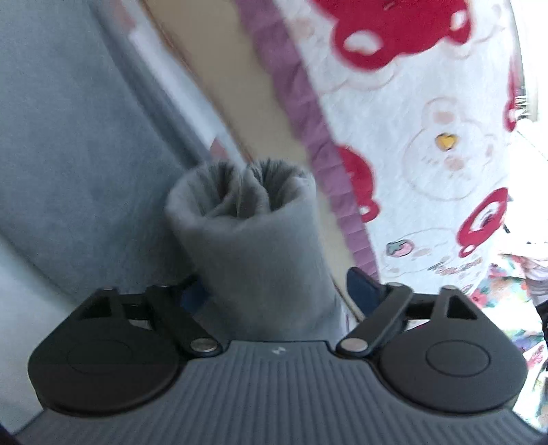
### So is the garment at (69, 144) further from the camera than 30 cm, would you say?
no

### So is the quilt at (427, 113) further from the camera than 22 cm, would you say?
yes

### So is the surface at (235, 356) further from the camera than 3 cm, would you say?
yes

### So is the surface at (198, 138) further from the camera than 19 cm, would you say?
yes

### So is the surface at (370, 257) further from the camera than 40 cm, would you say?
yes

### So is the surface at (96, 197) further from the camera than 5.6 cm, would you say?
yes

